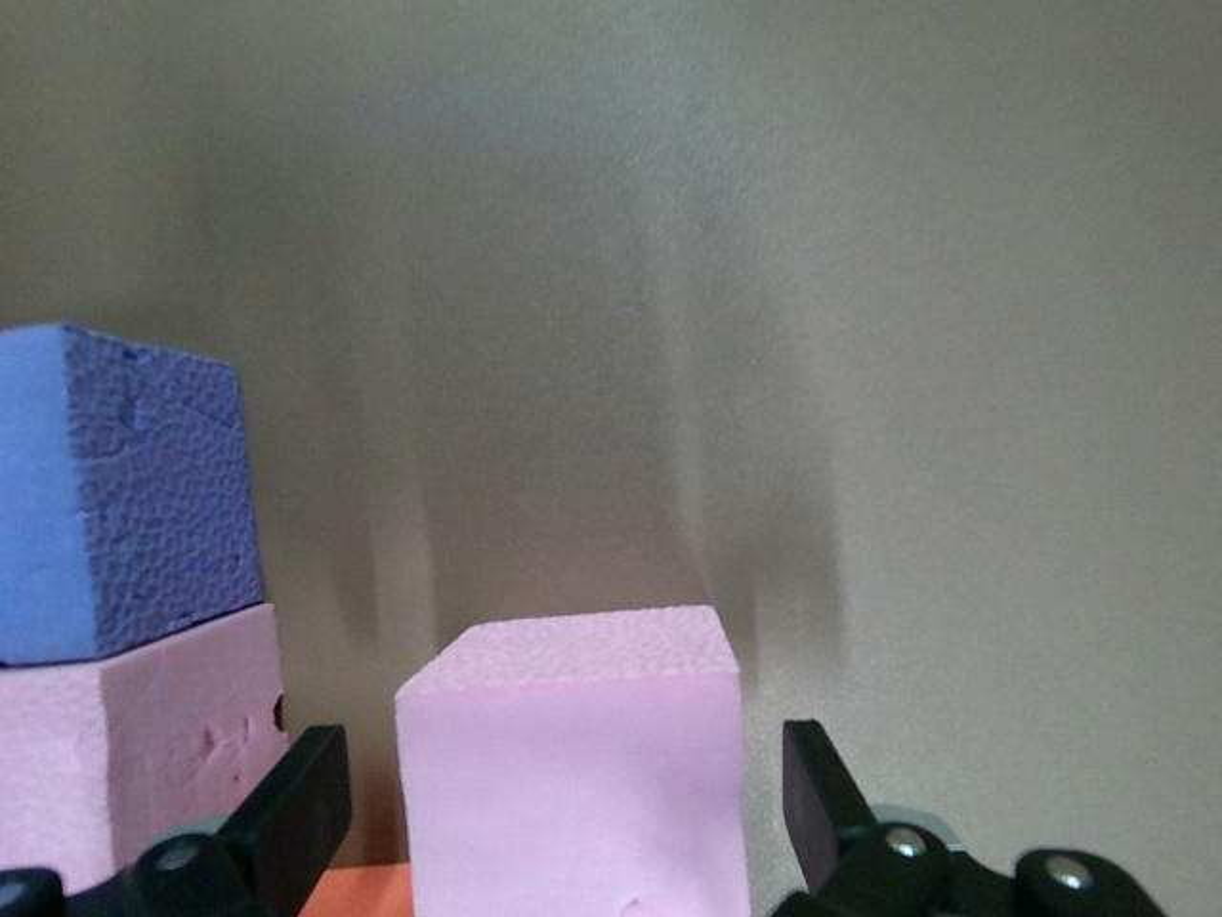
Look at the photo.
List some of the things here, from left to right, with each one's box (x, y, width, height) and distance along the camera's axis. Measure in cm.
1. pink foam block: [0, 606, 288, 286]; 12.8 cm
2. blue foam block: [0, 325, 263, 340]; 14.1 cm
3. pink foam block: [395, 608, 353, 309]; 12.3 cm

